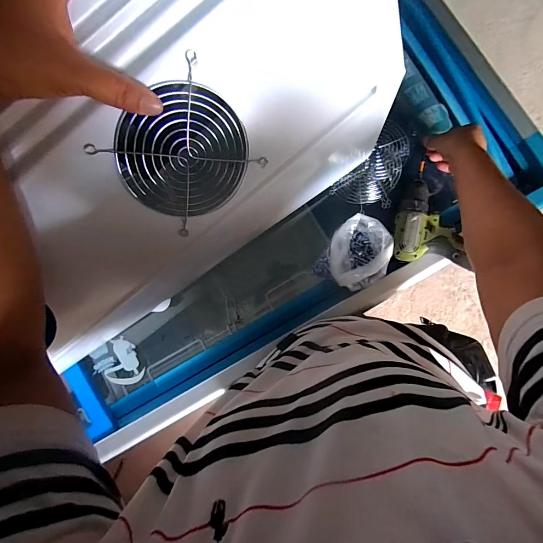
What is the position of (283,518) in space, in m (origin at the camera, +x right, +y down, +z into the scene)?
(0.007, 0.146, 0.189)

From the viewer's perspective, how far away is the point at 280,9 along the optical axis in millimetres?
260

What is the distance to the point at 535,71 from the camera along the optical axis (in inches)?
53.39

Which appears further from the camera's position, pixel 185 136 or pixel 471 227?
pixel 471 227

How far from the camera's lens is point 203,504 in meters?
0.217

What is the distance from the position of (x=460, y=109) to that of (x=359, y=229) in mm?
288

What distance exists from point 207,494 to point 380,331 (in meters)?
0.283

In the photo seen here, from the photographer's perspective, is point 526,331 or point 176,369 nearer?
point 526,331

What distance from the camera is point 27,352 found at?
24.7cm

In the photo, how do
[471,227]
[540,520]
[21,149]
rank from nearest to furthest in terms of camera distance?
[540,520] < [21,149] < [471,227]

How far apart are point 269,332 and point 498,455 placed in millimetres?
432

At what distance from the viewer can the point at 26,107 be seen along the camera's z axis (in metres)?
0.234

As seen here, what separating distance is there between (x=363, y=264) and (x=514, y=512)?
425mm

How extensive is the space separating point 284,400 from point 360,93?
1.016 ft

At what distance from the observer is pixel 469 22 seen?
4.658ft

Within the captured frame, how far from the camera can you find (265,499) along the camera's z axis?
205mm

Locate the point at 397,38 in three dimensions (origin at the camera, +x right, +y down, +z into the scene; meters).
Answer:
(0.122, -0.228, 0.312)

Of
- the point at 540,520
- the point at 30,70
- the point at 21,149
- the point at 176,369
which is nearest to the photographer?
the point at 540,520

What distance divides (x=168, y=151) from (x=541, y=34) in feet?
6.017

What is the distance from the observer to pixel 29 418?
0.746 feet

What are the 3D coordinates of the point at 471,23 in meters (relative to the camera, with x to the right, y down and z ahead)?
(0.886, -1.099, 1.417)

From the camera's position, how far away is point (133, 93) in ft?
0.759
